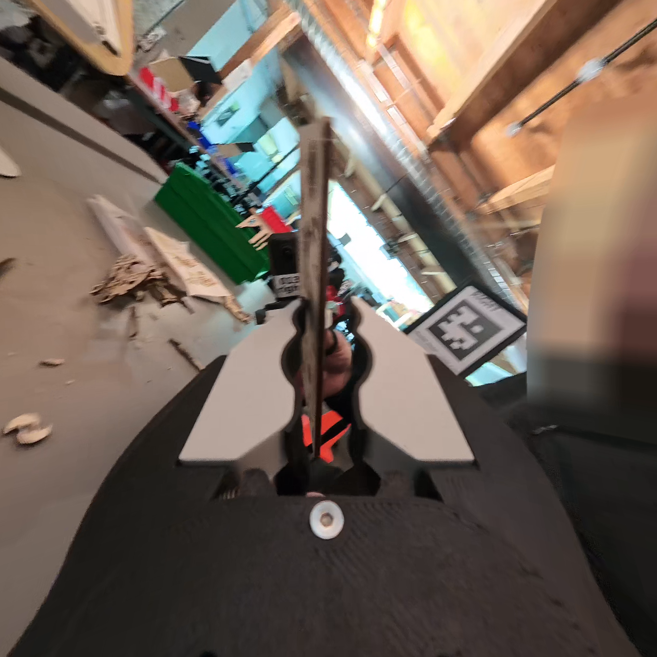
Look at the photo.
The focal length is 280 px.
At what distance from the camera does the spot at pixel (298, 474) appear (cm)? Just the number.
32

How far back from the lens is the spot at pixel (288, 310) (cm)? Just the number.
12

How much is the distance from the spot at pixel (414, 395) to the spot at pixel (29, 82) (cm)? Just the number.
87

Seen from the camera, which is farther off, the spot at pixel (455, 188) or the spot at pixel (414, 395)?
spot at pixel (455, 188)

How far from the camera would you say the spot at pixel (29, 82) is (cm)? Just the number.
52

